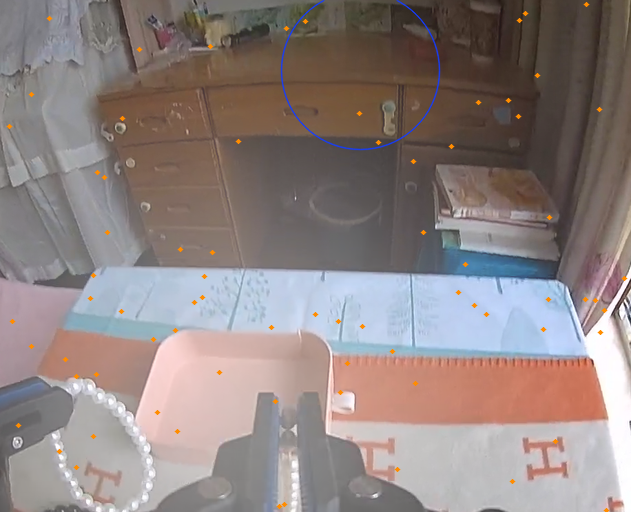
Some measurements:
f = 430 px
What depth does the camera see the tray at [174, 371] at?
~16.7 in
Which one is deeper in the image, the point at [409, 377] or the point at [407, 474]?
The point at [409, 377]
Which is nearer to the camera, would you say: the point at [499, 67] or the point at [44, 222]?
The point at [499, 67]
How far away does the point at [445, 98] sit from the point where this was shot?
~36.6 in
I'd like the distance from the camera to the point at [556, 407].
~14.3 in
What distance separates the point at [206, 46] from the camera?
~50.1 in
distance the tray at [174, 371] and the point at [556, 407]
~16.1 in
